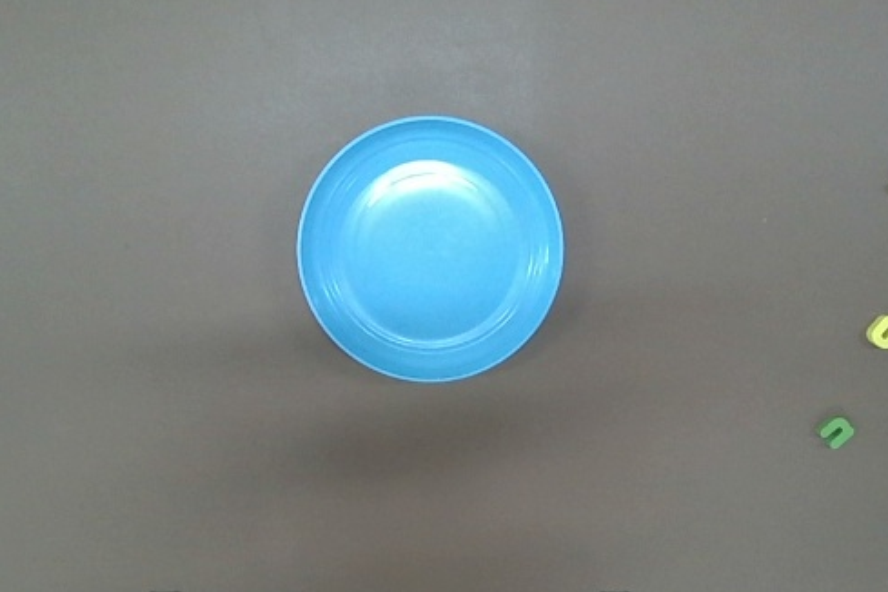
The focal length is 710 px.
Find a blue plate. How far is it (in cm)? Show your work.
Pixel: (433, 247)
Edges: (296, 249), (563, 249)
Span in pixels = 563 - 296 = 267 px
True span: about 19.9 cm
Distance from the camera = focal length * true span / span in pixels = 710 * 19.9 / 267 = 52.9 cm
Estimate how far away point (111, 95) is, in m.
0.51
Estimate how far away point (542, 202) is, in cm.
52.3
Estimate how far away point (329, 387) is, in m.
0.57
